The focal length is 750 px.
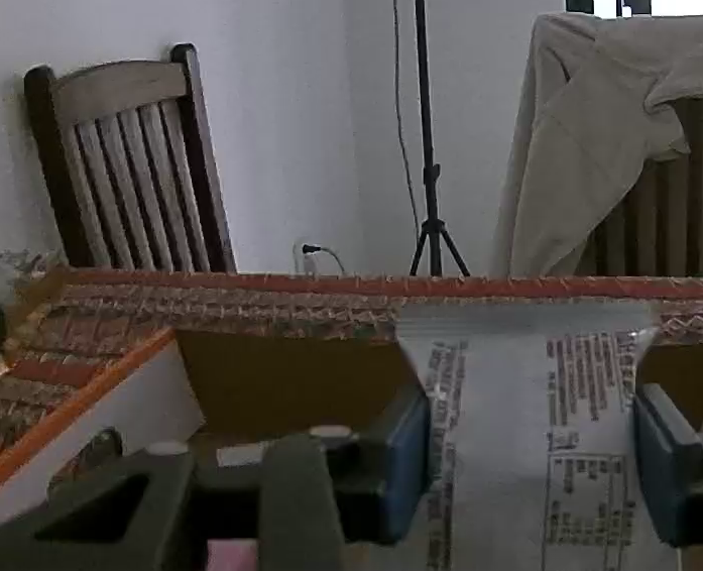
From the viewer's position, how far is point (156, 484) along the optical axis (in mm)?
86

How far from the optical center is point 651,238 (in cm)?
111.9

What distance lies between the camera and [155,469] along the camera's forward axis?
8.9 cm

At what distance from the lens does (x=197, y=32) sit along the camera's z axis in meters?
1.29

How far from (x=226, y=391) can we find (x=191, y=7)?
1008mm

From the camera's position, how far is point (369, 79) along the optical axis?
1944mm

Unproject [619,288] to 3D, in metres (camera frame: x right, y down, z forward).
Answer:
(0.225, 0.004, 0.604)

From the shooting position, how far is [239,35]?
143.6 cm

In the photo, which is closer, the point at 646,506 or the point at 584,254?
the point at 646,506

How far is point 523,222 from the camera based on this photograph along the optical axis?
1170 mm

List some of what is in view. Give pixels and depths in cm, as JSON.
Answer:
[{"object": "silver packet", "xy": [531, 465], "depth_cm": 11.5}, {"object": "box", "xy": [157, 392], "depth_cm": 43.2}]

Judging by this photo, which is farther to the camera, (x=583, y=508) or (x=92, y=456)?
(x=92, y=456)

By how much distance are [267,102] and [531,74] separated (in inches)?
24.56

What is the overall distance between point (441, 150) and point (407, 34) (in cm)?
31.9

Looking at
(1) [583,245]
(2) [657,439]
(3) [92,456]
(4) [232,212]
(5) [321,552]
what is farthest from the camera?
(4) [232,212]

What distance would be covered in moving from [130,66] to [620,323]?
108.3 cm

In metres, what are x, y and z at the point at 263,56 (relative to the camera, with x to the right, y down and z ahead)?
(-0.198, -0.472, 1.530)

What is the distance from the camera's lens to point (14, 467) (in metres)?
0.32
